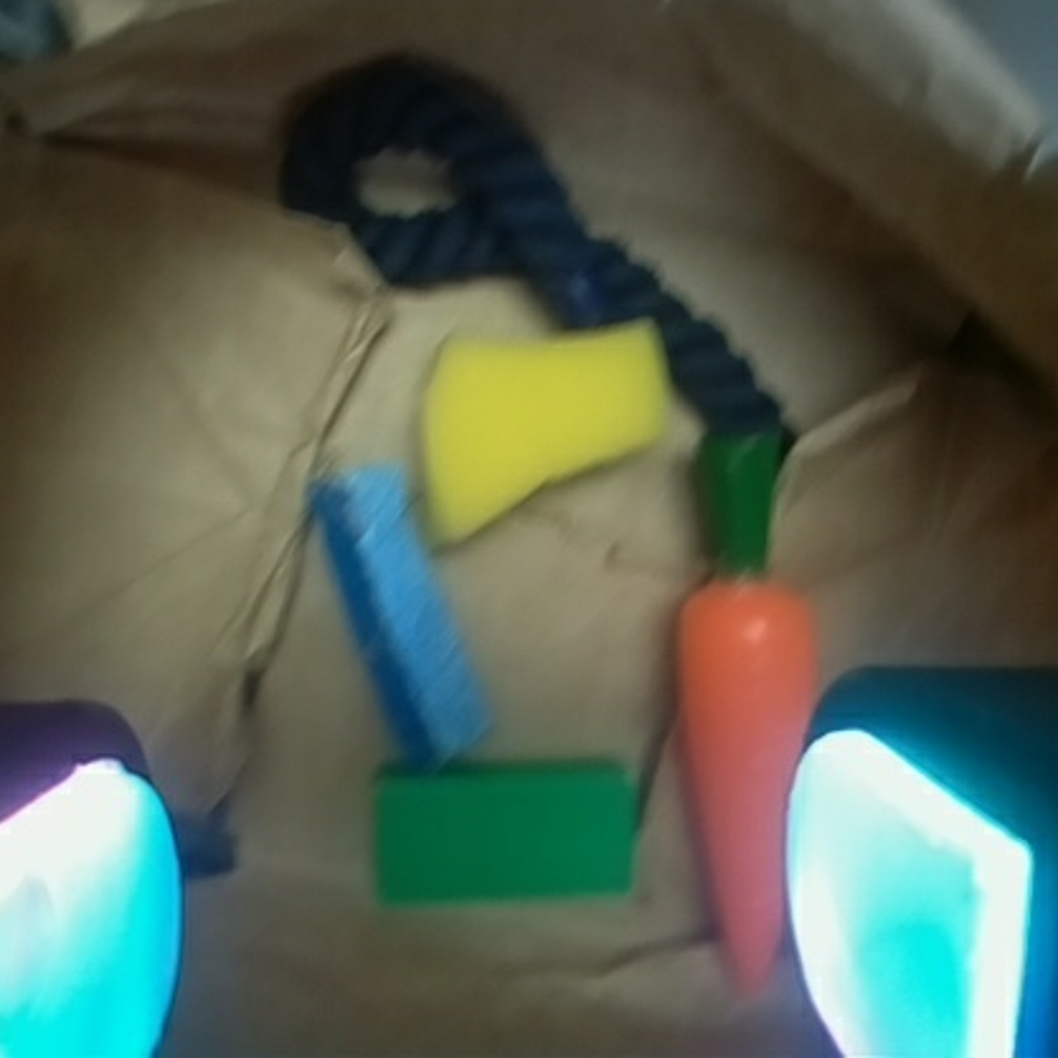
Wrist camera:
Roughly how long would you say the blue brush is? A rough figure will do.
About 7 cm.
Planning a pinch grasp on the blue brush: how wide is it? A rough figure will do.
2 cm wide.
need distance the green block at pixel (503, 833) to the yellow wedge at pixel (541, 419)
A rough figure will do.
It comes to 10 cm.
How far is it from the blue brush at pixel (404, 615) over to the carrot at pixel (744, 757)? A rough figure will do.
About 8 cm.
